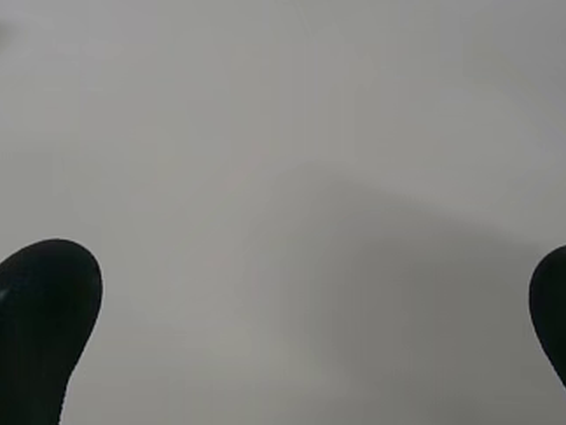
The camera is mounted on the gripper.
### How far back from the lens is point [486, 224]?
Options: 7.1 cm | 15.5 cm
15.5 cm

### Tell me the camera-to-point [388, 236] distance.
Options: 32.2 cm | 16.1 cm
16.1 cm

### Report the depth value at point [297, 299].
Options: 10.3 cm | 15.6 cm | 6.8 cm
15.6 cm

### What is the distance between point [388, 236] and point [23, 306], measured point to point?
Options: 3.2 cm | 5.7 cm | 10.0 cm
10.0 cm

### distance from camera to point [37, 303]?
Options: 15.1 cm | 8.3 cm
8.3 cm

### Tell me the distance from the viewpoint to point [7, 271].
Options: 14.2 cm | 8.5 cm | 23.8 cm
8.5 cm

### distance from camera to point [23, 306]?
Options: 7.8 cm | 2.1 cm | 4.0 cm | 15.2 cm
7.8 cm

